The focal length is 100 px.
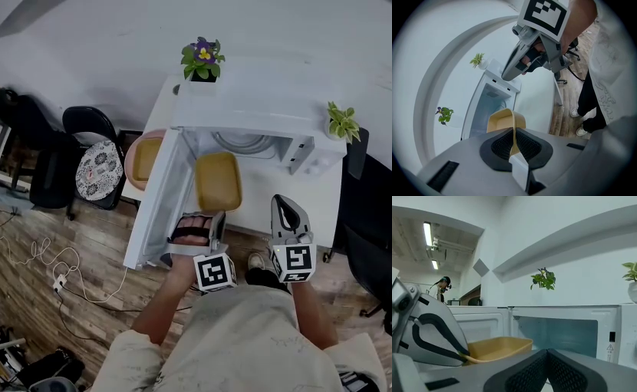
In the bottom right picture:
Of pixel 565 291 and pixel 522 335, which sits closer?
pixel 522 335

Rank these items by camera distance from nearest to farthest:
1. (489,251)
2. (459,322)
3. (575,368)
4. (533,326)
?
(575,368), (459,322), (533,326), (489,251)

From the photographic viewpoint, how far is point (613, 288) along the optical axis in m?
0.368

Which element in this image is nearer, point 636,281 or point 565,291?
point 636,281

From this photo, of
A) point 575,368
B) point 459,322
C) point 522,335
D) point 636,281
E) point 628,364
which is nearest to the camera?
point 575,368

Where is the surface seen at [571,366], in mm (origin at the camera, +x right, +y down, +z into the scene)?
(37, 53, 54)

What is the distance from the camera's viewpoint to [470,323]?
1.016 ft

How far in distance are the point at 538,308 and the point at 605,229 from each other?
65.6 cm

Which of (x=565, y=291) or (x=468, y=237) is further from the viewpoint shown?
(x=468, y=237)

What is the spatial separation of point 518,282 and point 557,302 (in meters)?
0.545

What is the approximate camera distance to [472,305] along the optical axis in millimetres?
1530

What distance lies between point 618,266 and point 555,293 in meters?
0.451

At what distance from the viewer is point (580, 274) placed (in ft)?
1.771

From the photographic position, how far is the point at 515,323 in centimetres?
37.9

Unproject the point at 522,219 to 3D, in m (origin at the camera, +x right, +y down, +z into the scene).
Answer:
(0.038, -0.775, 0.942)

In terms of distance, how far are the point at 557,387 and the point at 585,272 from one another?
0.642 m

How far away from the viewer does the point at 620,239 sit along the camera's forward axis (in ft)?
1.081

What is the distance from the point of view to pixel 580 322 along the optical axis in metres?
0.399

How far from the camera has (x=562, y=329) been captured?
1.540ft

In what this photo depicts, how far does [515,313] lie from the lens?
36.0 cm

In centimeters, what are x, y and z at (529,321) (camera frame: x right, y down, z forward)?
(6.9, 12.8, 46.3)

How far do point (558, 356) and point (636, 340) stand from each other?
0.156 metres

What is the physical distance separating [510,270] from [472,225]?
37.41 inches
